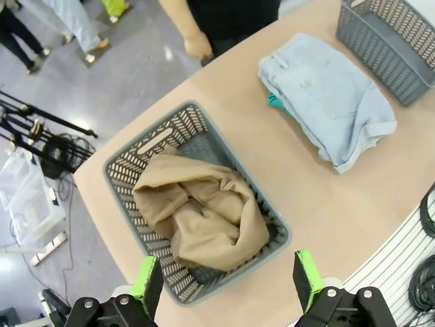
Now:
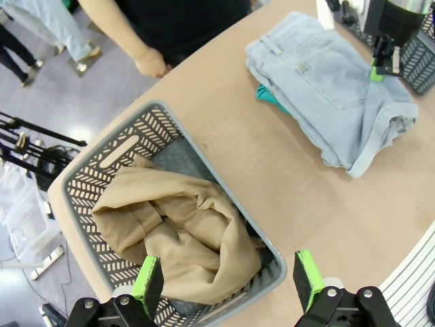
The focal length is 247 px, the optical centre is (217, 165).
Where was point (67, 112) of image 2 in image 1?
[74, 101]
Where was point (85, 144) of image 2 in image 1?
[93, 133]
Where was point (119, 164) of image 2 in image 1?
[153, 152]
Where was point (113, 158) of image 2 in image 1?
[149, 146]
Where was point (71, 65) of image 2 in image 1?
[79, 56]
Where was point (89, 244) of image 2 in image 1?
[129, 217]
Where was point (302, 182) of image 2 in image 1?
[302, 173]
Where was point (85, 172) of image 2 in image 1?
[124, 157]
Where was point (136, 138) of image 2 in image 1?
[170, 130]
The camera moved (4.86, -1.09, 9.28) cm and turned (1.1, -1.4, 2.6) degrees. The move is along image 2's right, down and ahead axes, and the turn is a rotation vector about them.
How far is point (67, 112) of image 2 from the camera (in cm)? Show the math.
Same point in image 1: (74, 101)
Lens distortion: too large to triangulate
Depth by eye ≈ 168.5 cm
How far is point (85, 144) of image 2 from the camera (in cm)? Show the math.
Same point in image 1: (93, 133)
Lens distortion: too large to triangulate
Depth by eye ≈ 150.6 cm
